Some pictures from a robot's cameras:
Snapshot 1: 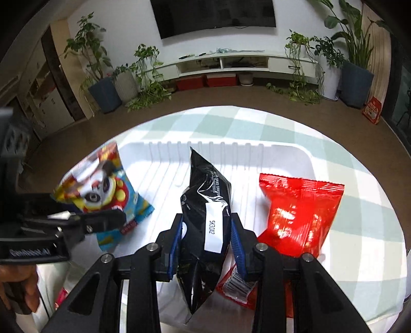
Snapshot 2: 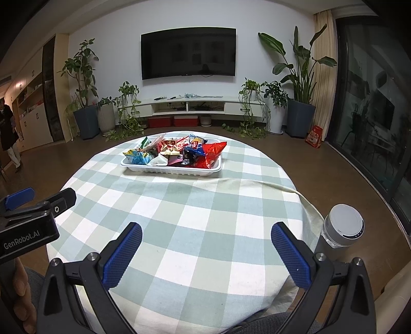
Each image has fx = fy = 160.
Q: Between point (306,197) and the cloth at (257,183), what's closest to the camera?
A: cloth at (257,183)
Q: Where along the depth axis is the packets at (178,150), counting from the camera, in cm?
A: 40.1
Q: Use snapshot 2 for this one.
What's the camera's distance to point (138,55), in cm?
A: 161.2
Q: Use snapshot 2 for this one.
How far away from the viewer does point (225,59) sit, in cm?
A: 171.8
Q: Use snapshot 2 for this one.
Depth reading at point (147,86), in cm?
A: 193.6
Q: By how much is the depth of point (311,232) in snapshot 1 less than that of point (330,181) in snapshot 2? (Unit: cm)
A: 110.7
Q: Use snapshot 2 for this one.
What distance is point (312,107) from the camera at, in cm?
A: 165.9
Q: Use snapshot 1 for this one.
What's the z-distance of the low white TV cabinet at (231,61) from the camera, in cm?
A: 138.1
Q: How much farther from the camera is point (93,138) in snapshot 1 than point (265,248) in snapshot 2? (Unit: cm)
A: 124.9
